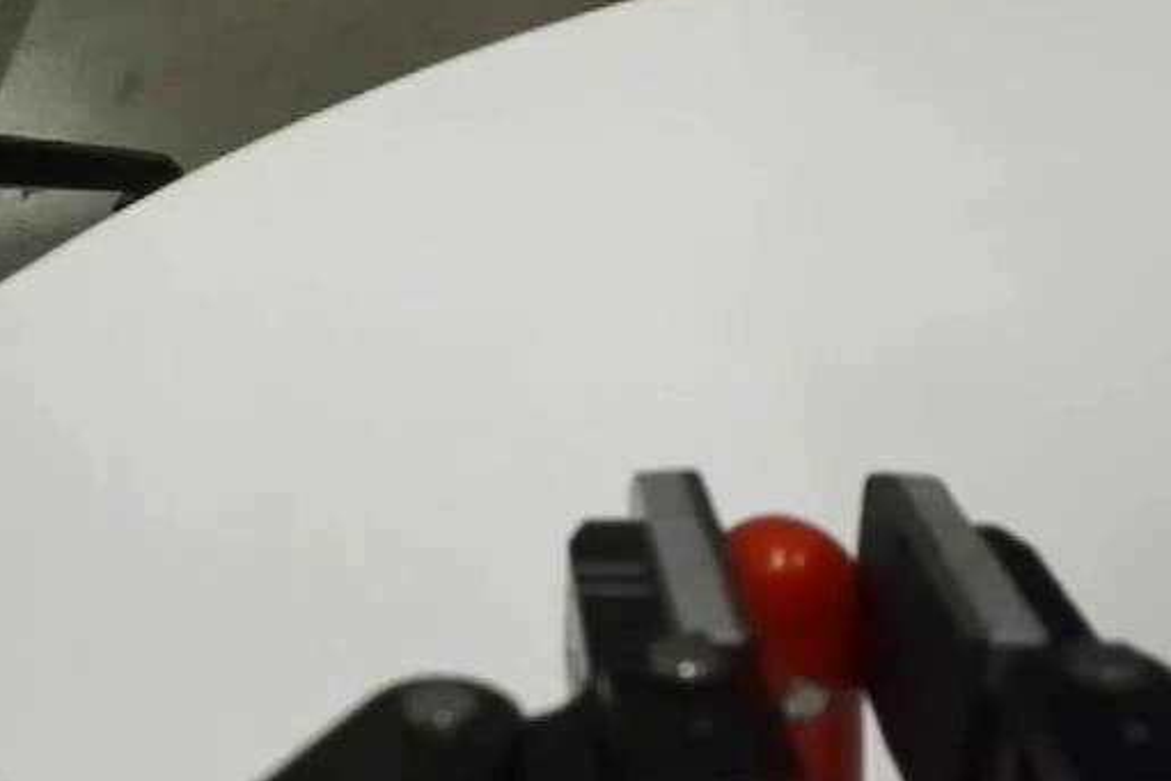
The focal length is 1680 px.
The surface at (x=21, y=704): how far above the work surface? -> 0 centimeters
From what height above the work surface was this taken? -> 32 centimeters
